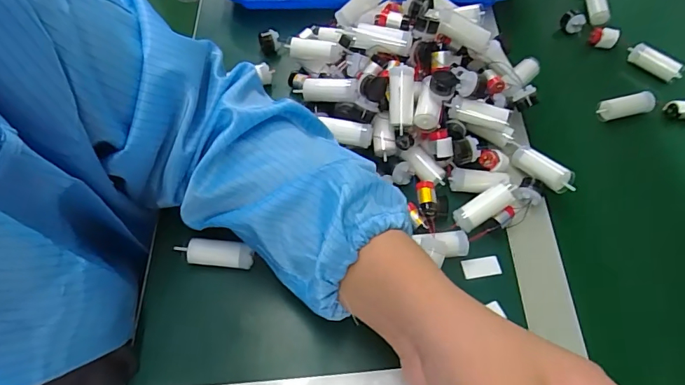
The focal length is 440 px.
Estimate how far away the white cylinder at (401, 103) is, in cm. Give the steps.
Opposite edges: (401, 63), (401, 134)
True span ≈ 5.9 cm
Span in the image = 134 − 63 = 71 px
Distance from the camera = focal length × true span ÷ span in the image = 440 × 5.9 ÷ 71 = 36.6 cm
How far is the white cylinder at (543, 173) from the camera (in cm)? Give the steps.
Opposite edges: (513, 152), (576, 190)
True span ≈ 6.3 cm
Span in the image = √((576 − 513)² + (190 − 152)²) = 74 px
Distance from the camera = focal length × true span ÷ span in the image = 440 × 6.3 ÷ 74 = 37.5 cm
